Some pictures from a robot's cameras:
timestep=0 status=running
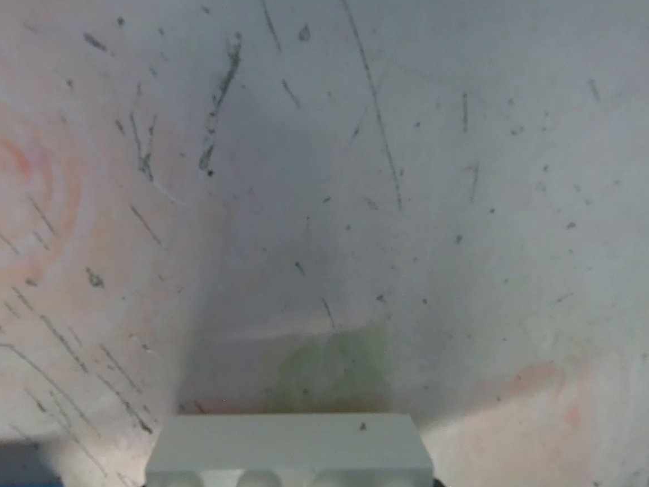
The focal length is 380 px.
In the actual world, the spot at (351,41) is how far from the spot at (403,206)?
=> About 36 mm.
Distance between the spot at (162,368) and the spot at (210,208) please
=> Approximately 43 mm.
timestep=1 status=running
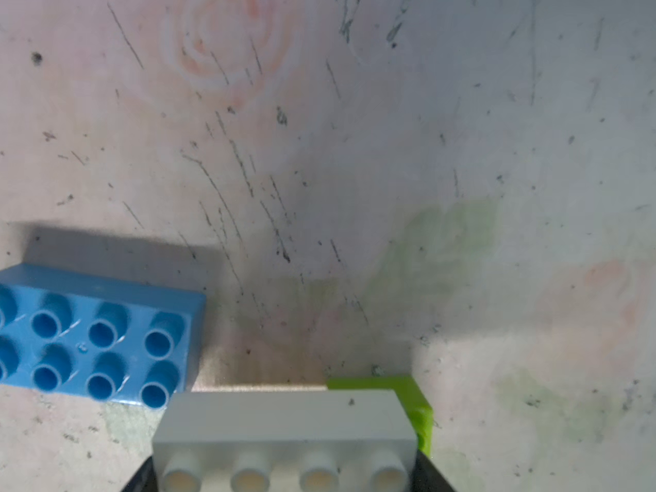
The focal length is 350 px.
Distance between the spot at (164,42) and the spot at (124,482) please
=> Close to 152 mm.
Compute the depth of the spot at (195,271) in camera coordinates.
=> Around 114 mm.
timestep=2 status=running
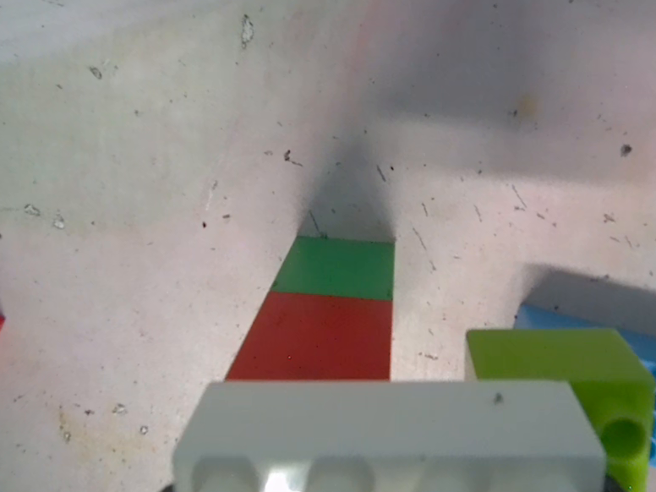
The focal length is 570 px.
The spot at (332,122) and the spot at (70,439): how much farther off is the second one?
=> 49 mm farther.
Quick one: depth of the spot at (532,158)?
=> I'd say 173 mm.
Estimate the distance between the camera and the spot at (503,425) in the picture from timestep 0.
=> 112 mm, roughly.
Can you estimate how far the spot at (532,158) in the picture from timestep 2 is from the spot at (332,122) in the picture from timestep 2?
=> Best guess: 64 mm.
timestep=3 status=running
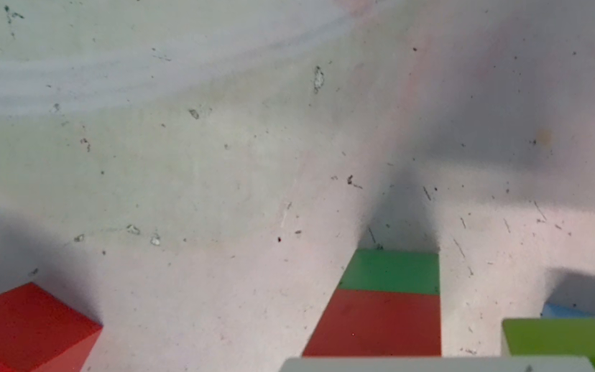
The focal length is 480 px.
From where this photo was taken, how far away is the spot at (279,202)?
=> Roughly 199 mm.
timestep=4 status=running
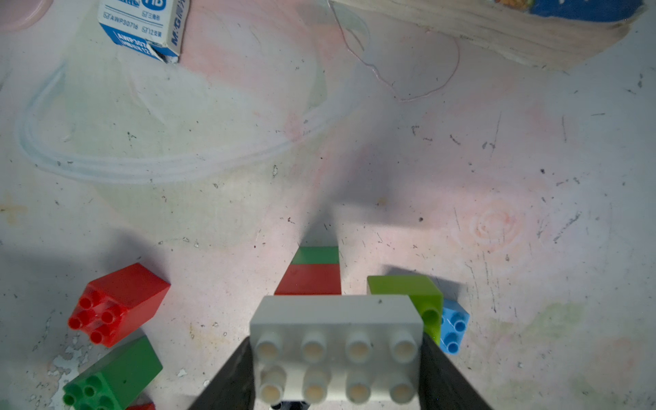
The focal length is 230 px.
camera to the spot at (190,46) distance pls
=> About 177 mm from the camera.
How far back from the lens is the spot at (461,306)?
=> 190 mm, roughly.
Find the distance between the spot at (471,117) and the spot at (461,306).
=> approx 140 mm
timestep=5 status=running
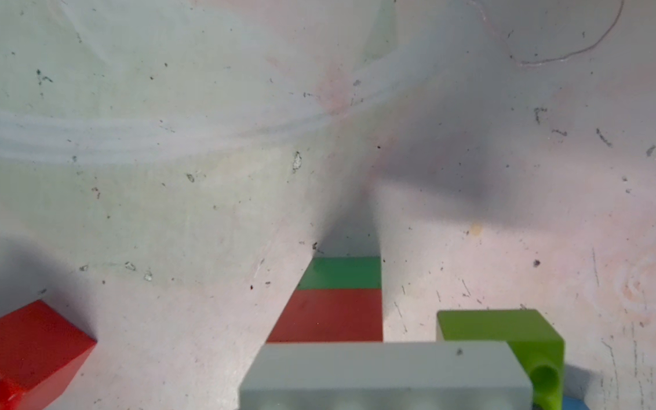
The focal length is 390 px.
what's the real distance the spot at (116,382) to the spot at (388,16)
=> 207 mm
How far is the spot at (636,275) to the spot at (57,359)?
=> Just about 263 mm.
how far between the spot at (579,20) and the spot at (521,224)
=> Roughly 88 mm in a straight line.
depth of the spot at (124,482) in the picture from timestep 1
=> It's 126 mm away.
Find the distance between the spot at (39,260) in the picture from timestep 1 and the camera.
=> Roughly 107 mm.
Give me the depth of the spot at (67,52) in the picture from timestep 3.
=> About 216 mm.
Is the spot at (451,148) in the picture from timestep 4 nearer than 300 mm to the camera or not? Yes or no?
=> yes
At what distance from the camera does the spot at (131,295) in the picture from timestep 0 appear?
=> Estimated at 91 mm.
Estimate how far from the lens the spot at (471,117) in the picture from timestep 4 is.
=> 176 mm, roughly.
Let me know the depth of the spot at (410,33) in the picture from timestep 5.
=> Maybe 169 mm.
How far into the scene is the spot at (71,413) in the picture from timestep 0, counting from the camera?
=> Roughly 94 mm from the viewpoint.
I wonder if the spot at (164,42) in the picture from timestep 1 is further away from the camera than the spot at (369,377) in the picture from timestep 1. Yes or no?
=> no
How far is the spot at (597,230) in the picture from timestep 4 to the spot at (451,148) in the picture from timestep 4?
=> Estimated: 131 mm.
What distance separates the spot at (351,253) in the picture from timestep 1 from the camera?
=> Close to 121 mm.
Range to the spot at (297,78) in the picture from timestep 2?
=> The camera is 175 mm from the spot at (297,78) in the picture from timestep 2.
